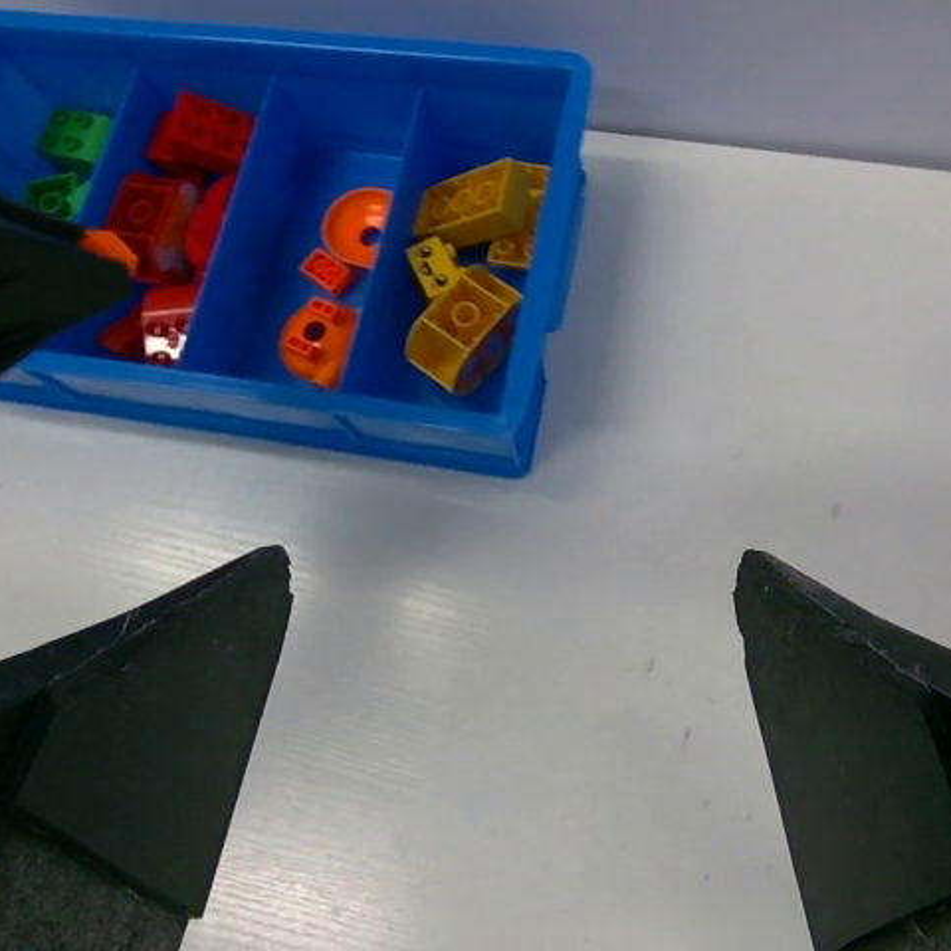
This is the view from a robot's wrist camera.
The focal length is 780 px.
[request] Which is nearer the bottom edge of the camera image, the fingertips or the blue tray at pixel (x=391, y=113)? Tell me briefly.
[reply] The fingertips are closer to the bottom edge than the blue tray at pixel (x=391, y=113).
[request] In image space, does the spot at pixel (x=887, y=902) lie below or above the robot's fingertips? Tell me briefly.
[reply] In the frame, the spot at pixel (x=887, y=902) is below the robot's fingertips.
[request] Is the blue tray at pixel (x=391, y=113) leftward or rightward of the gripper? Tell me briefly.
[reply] Confirmed: left.
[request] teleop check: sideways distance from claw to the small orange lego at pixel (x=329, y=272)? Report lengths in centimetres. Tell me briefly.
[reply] Just about 11.3 centimetres to the left.
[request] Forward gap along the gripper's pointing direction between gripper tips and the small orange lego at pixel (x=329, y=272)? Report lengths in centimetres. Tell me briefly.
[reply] Estimated 28.2 centimetres.
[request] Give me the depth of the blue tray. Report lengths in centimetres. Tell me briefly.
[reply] Looks like 42.6 centimetres.
